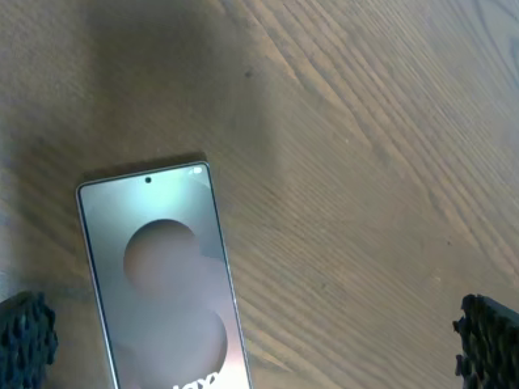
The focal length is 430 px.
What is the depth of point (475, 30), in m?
0.453
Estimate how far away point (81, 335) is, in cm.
22.3
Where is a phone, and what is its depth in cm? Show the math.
Position in the image: (150, 215)
Edge pixels: (100, 306), (230, 280)
Span in pixels = √((230 - 100)² + (306 - 280)²) = 133 px
Physical span ≈ 7.5 cm
Distance = focal length × physical span / span in pixels = 430 × 7.5 / 133 = 24.2 cm
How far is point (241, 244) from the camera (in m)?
0.279
